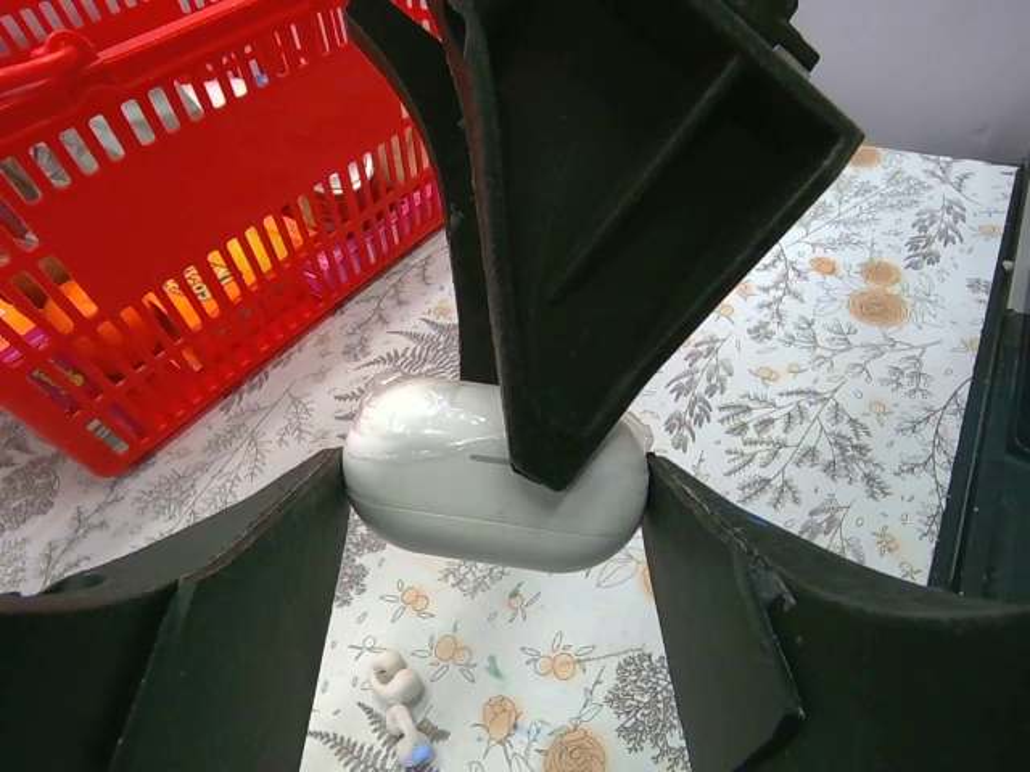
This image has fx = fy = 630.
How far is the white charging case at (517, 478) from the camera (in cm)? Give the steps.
Actual size ≈ 6.4 cm
Opposite edges: (343, 452), (644, 497)
Size in the image = √((644 - 343)² + (497 - 452)²) = 304 px
Distance = focal length · actual size / size in the image = 630 · 6.4 / 304 = 13.3 cm
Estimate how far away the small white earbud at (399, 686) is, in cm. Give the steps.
Actual size ≈ 2.9 cm
Opposite edges: (373, 660), (415, 702)
Size in the image = √((415 - 373)² + (702 - 660)²) = 59 px
Distance = focal length · actual size / size in the image = 630 · 2.9 / 59 = 31.0 cm
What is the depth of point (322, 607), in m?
0.126
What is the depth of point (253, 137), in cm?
38.5
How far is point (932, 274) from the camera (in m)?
0.463
